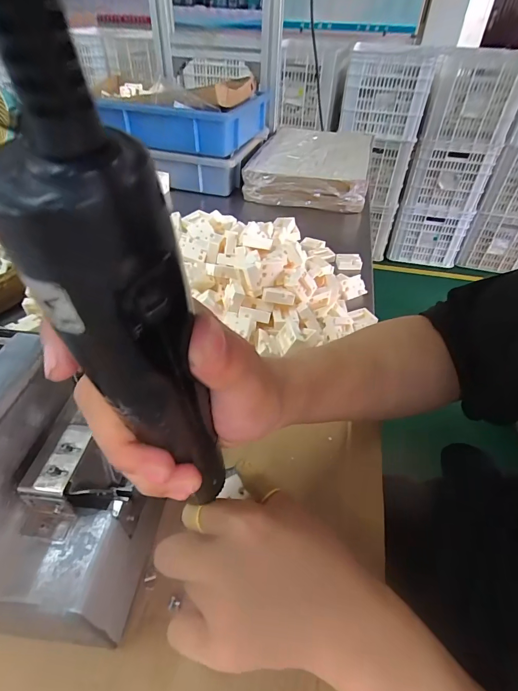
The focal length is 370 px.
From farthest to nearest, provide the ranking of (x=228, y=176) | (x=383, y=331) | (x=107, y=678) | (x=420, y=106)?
(x=420, y=106) → (x=228, y=176) → (x=383, y=331) → (x=107, y=678)

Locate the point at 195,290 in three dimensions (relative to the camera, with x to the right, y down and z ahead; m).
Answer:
(-0.075, -0.064, 0.435)

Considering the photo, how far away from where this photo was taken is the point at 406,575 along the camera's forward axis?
324 mm

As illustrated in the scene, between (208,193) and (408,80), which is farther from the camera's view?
(408,80)

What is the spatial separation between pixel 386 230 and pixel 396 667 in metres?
2.065

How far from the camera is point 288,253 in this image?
44.8cm

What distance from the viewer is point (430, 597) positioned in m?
0.311

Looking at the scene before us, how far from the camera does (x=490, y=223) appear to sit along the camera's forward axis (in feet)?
6.227

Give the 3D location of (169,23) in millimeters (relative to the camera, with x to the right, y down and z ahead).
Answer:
(-210, -759, 877)

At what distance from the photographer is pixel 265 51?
0.872 metres

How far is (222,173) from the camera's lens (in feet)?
2.442

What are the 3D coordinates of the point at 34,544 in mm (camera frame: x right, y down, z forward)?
(-120, 106, 199)

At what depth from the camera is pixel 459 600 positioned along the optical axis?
0.996 ft

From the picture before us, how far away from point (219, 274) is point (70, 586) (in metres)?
0.317

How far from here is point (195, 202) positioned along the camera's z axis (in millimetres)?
820

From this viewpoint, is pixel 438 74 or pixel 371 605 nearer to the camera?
pixel 371 605

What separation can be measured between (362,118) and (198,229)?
1642 millimetres

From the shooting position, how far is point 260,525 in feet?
0.663

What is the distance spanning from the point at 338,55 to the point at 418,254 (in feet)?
3.387

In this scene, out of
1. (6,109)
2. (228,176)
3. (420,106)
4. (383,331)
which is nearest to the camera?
(383,331)

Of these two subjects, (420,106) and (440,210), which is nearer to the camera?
(420,106)

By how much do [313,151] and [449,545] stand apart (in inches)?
30.88

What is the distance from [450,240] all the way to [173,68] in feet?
5.268
